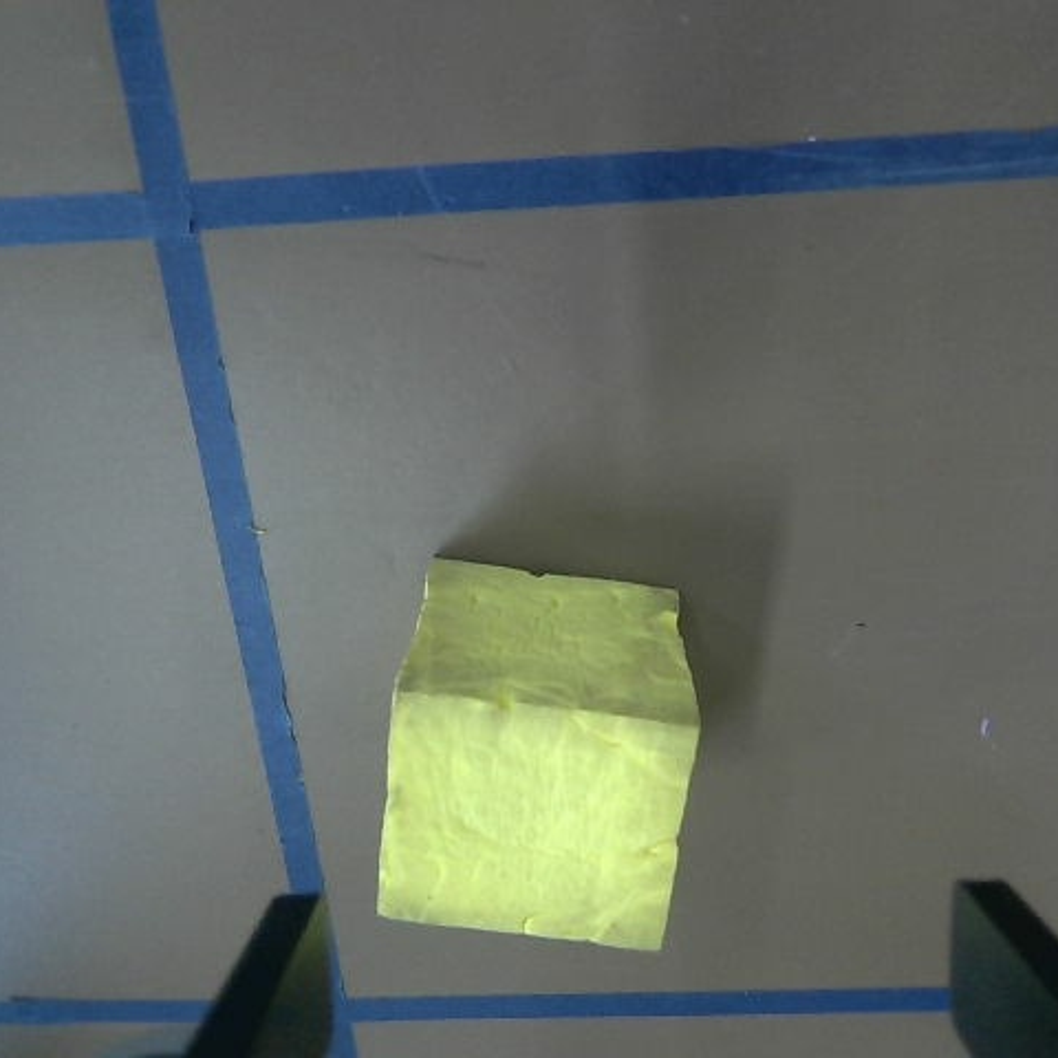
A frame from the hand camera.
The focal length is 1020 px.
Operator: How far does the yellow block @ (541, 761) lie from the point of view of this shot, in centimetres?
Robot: 20.1
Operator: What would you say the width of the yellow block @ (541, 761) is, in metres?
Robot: 0.060
